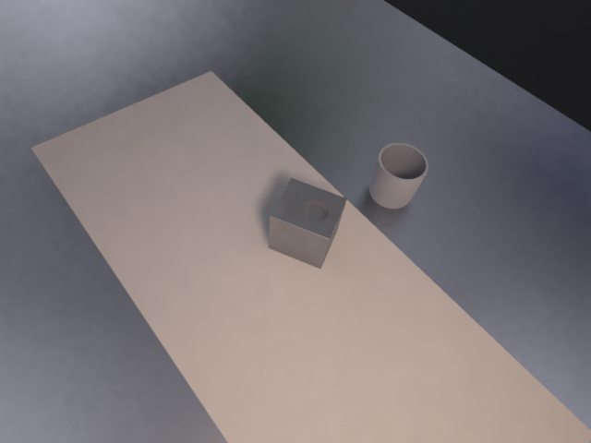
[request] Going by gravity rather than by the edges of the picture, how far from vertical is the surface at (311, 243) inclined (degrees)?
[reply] 0°.
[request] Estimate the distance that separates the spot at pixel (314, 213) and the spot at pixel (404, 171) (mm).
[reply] 170 mm.
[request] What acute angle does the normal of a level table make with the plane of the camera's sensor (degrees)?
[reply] 57°.
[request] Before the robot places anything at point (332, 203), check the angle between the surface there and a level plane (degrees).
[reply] 0°.
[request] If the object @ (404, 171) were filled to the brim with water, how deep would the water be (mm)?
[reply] 59 mm.
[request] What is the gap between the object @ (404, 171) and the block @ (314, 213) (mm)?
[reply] 69 mm.
